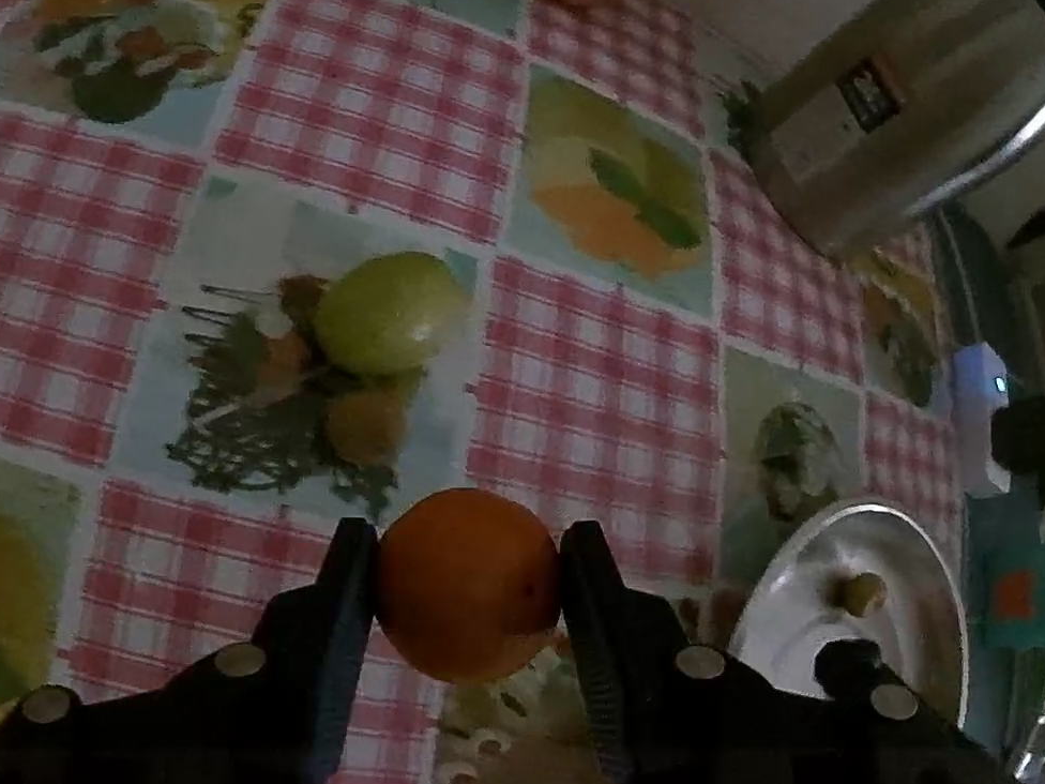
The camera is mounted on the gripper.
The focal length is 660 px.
- Measure the green fruit at <398, 307> to the steel kettle at <934, 90>, straight line. Answer in centimeters. Leave out the unit.
= 29.7
- Let's figure out how wide the orange at <464, 563> is. Answer in centimeters. Leave out the unit.
= 3.1
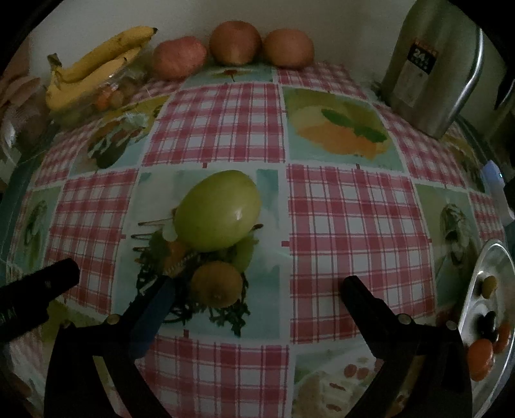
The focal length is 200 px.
- Let's figure out how wide the green apple-like fruit at <219, 211> is. Answer in centimeters. Leave out the unit.
= 5.0
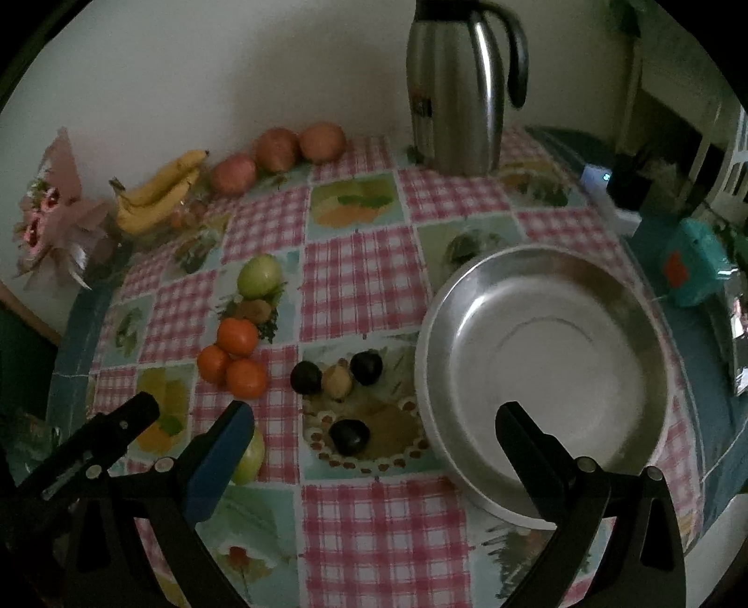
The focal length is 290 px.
- Let's figure out how wide the dark round fruit at <367, 366> is. Answer in centimeters. Leave out the unit.
= 2.4
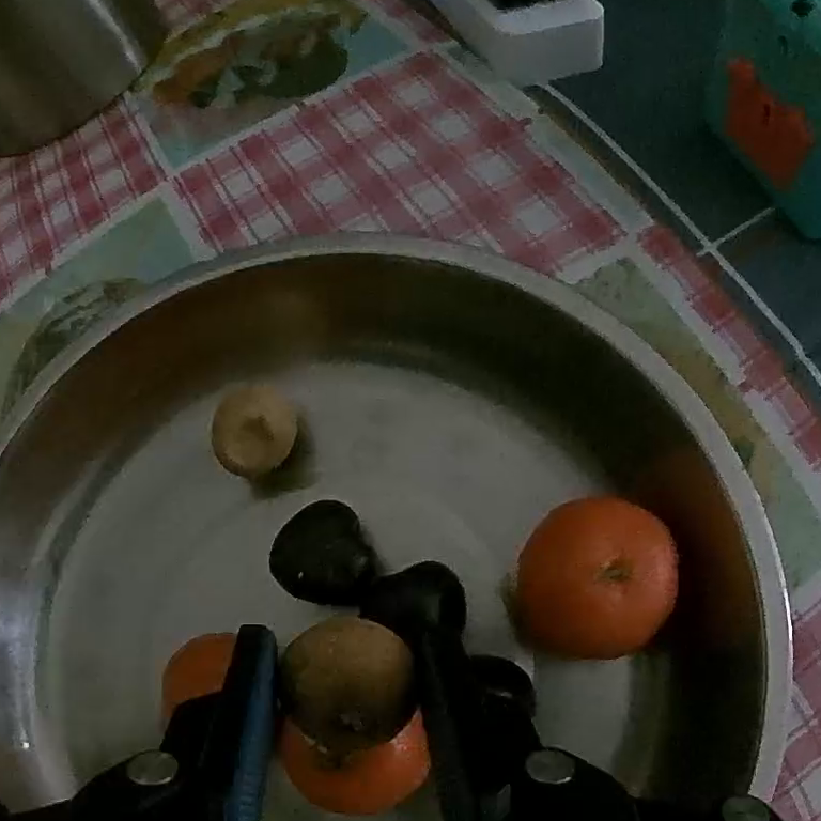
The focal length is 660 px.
- Let's figure out how wide the small round brownish-yellow fruit at <257, 424> is. Answer in centimeters. Leave out the unit.
= 2.5
